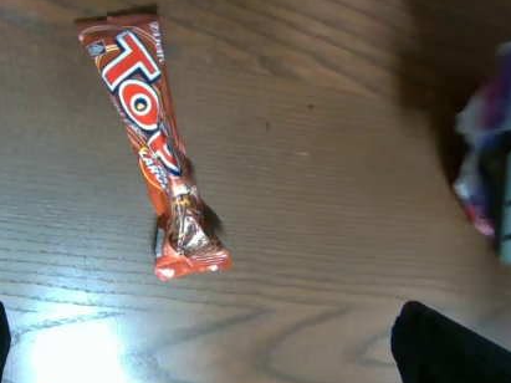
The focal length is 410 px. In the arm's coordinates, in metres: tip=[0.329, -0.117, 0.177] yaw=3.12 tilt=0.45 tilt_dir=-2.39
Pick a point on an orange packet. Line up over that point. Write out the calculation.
Orange packet: at (119, 37)
Going straight down, the gripper lands at: (107, 190)
Offset right in the picture ≈ 0.006 m
Offset up in the picture ≈ 0.094 m
Picture right, in the arm's axes = (cos(yaw), sin(yaw)) = (cos(3.12), sin(3.12)) = (-1.000, 0.022)
Picture up, in the arm's axes = (-sin(yaw), cos(yaw)) = (-0.022, -1.000)
Move = offset right × picture right + offset up × picture up = 0.006 × (-1.000, 0.022) + 0.094 × (-0.022, -1.000) = (-0.008, -0.094) m
Target = tip + move = (0.329, -0.117) + (-0.008, -0.094) = (0.321, -0.211) m
Distance to move = √((-0.008)² + (-0.094)²) = 0.094 m
Lined up before the move (within 0.02 m)? 0.094 ≥ 0.02, so no
